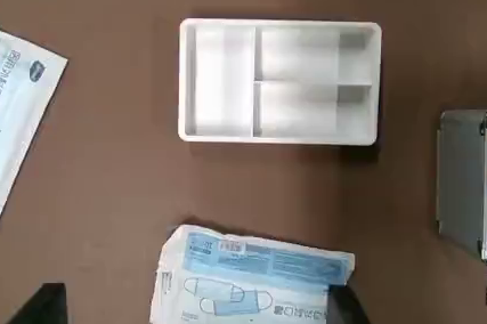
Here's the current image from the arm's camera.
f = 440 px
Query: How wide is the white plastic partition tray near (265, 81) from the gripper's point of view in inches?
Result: That'd be about 5.7 inches.
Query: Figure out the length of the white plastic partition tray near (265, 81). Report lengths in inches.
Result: I'd say 9.4 inches.
